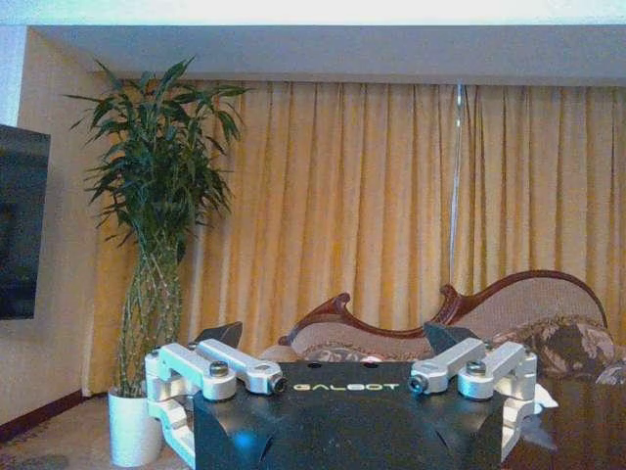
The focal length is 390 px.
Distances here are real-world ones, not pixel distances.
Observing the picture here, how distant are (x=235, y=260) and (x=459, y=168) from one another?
1650mm

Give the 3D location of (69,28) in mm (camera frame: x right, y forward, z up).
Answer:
(-1349, 2095, 1162)

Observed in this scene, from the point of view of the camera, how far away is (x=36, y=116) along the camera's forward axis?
217.2cm

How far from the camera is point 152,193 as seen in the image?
6.370 ft

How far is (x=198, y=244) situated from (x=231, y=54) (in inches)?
48.99

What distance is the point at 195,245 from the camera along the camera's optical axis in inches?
105.38

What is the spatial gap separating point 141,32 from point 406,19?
1420mm

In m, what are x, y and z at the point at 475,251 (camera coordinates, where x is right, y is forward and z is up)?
(1.071, 2.555, -0.073)

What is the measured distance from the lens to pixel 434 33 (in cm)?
197.7

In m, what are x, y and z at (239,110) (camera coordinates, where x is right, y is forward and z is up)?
(-0.543, 2.741, 0.929)

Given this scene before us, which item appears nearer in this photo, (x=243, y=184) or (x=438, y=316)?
(x=438, y=316)

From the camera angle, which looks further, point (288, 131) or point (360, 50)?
point (288, 131)

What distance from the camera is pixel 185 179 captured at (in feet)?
6.59

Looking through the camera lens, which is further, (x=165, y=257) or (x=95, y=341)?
(x=95, y=341)

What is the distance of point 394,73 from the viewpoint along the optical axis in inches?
97.52

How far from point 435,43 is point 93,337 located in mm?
2874

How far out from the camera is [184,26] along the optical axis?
2013mm

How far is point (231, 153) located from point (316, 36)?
1017mm

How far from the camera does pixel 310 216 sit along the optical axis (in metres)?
2.65

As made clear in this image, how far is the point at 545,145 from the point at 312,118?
1597mm

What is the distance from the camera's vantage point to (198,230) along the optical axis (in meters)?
2.61
